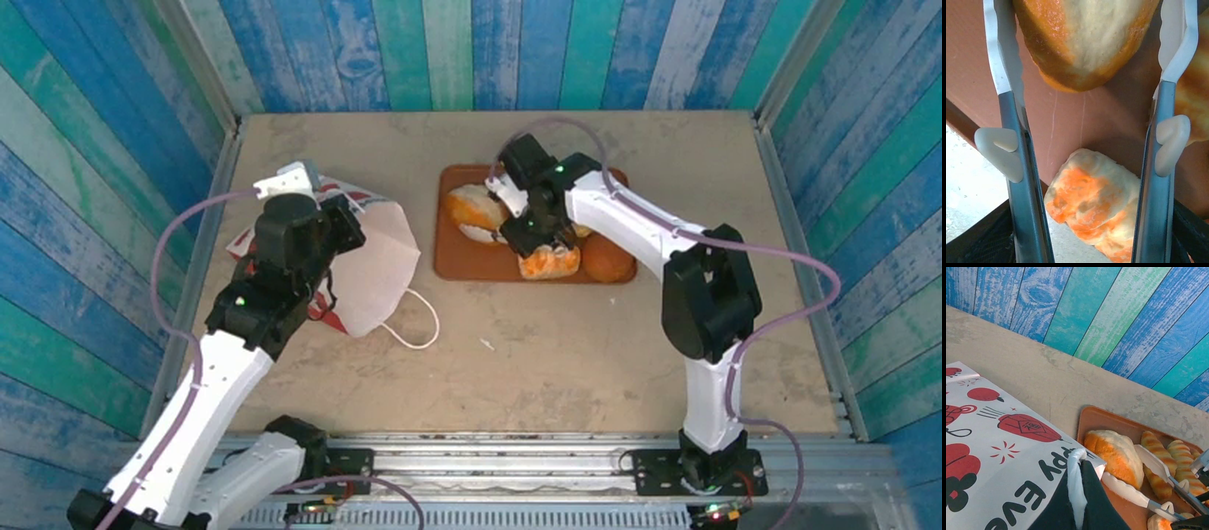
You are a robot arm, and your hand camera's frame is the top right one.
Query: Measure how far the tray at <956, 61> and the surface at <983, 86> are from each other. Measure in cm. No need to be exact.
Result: 3
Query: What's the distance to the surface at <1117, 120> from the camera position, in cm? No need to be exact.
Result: 17
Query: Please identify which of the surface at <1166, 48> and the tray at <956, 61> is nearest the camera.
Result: surface at <1166, 48>
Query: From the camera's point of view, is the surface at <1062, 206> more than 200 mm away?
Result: no
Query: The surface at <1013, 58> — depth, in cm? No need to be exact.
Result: 10
